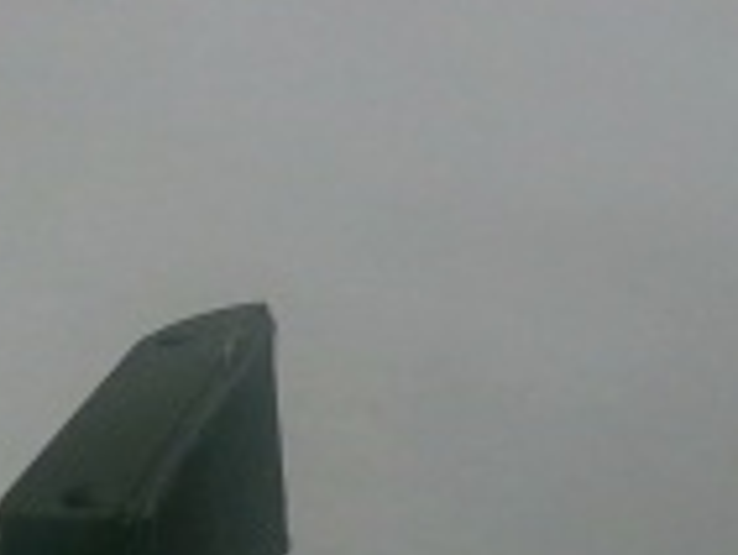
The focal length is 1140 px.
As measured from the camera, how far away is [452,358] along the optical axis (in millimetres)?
193

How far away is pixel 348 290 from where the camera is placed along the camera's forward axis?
0.664ft

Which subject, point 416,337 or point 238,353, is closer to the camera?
point 238,353

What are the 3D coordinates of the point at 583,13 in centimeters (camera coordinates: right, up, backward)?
(4.3, 5.2, -22.6)

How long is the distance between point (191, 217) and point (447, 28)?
62 mm

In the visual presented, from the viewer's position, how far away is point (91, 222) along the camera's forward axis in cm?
21.6

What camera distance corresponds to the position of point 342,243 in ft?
0.68

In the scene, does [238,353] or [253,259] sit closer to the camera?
[238,353]

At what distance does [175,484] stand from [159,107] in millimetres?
164

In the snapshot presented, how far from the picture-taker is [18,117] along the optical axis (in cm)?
23.0

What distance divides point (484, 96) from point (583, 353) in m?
0.06

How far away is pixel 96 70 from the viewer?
234 millimetres

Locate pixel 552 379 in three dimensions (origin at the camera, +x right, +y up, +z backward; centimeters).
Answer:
(3.1, -1.7, -18.9)

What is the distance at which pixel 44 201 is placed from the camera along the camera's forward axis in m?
0.22

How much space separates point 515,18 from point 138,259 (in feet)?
0.28

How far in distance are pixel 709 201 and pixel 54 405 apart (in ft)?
0.39

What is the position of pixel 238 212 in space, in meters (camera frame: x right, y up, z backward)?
(-0.023, 0.011, -0.214)

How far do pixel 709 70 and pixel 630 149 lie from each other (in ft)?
0.08

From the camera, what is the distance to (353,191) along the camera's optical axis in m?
0.21

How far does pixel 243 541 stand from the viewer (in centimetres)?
8.5
